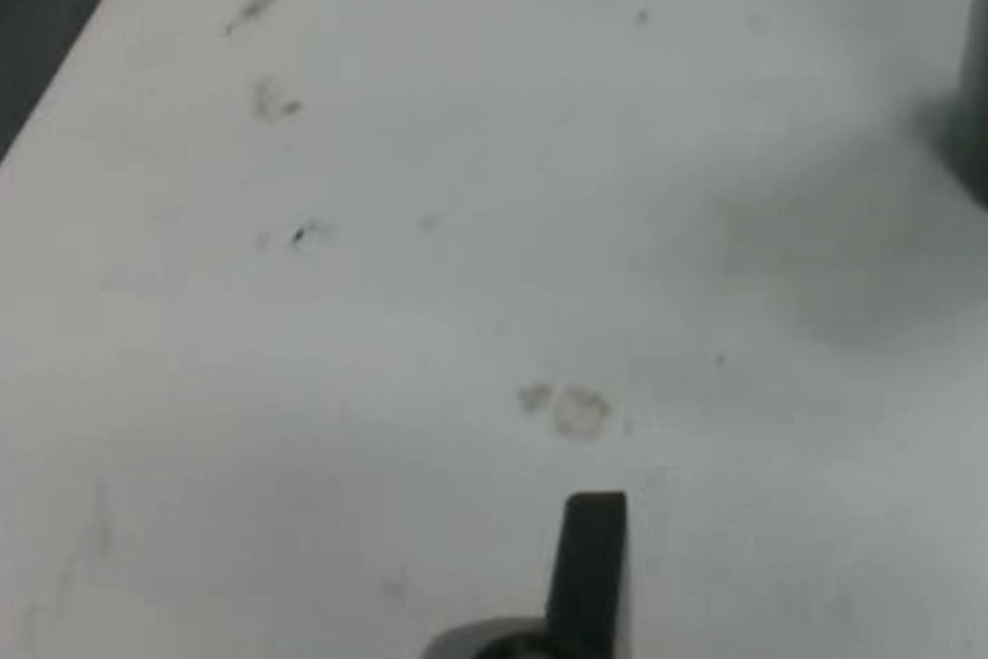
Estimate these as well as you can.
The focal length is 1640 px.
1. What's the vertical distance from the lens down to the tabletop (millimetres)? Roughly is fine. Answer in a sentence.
The camera is at 303 millimetres.
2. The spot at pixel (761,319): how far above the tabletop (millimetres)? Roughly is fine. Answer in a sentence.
It's 0 millimetres up.
